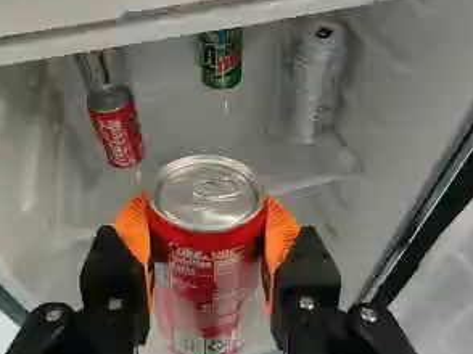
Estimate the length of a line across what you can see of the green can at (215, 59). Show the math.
Actual size ≈ 7.0 cm
Edges: (198, 59), (242, 59)
Apparent size = 242 - 198 = 44 px
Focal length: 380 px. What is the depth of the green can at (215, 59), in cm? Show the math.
Distance from the camera = focal length * actual size / apparent size = 380 * 7.0 / 44 = 60.5 cm
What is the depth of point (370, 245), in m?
0.508
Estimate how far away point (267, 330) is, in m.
0.710
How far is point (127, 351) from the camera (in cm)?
11.2
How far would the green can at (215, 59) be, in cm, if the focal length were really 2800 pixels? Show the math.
Distance from the camera = focal length * actual size / apparent size = 2800 * 7.0 / 44 = 445.5 cm
